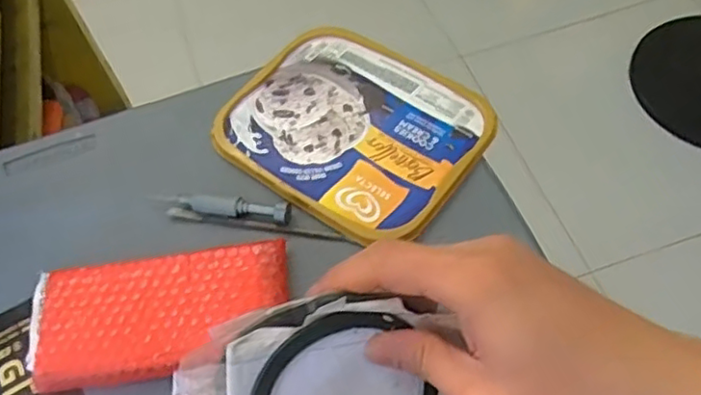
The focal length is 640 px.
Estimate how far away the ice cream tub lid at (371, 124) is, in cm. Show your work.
Edge pixels: (259, 69), (450, 196)
Real size parallel to the image plane ≈ 18.5 cm
Size in the image = √((450 − 259)² + (196 − 69)²) = 229 px
Distance from the camera = focal length × real size / size in the image = 640 × 18.5 / 229 = 51.7 cm
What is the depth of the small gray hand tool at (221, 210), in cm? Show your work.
Edge pixels: (152, 198), (291, 215)
Real size parallel to the image plane ≈ 10.5 cm
Size in the image = √((291 − 152)² + (215 − 198)²) = 140 px
Distance from the camera = focal length × real size / size in the image = 640 × 10.5 / 140 = 48.0 cm
